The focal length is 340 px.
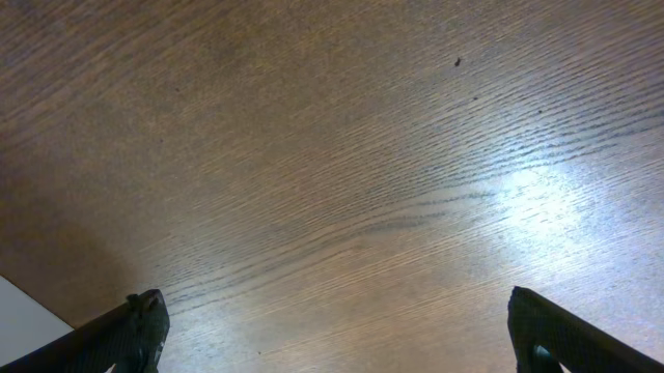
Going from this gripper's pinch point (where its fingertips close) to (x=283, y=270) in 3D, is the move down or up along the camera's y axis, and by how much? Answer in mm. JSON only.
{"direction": "down", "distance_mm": 30}

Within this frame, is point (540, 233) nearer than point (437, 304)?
Yes

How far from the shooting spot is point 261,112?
0.202 metres

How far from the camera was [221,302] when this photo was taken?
0.888ft

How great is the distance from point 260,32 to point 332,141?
0.073 meters

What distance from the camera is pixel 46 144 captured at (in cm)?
21.3

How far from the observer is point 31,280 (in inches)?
10.41

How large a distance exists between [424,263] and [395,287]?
31 mm

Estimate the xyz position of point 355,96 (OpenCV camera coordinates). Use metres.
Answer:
(0.015, -0.052, 0.197)

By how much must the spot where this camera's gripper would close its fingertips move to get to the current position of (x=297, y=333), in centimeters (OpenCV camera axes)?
(-2.7, 9.1, 19.0)

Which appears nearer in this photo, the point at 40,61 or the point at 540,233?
the point at 40,61

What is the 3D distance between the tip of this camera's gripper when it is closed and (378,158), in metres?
0.133

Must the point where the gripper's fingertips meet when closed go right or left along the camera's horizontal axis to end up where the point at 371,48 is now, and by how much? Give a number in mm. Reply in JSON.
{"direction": "right", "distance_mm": 24}

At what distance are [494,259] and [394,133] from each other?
0.414 ft

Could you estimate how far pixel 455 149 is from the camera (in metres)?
0.210

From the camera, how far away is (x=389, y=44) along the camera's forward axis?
184 mm

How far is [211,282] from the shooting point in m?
0.261

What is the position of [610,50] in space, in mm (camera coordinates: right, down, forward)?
(154, -74, 183)

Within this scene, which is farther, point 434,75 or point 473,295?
point 473,295

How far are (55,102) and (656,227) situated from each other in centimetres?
40.2

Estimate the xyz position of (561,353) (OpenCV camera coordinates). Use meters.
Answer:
(0.051, 0.037, 0.073)

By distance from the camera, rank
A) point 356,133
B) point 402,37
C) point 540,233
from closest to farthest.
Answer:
point 402,37 < point 356,133 < point 540,233

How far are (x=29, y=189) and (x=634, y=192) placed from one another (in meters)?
0.407

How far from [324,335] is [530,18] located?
266 millimetres

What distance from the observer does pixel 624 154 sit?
0.686 ft

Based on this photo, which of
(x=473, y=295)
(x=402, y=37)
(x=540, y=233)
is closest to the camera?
(x=402, y=37)

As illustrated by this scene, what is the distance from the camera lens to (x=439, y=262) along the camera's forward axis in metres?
0.249
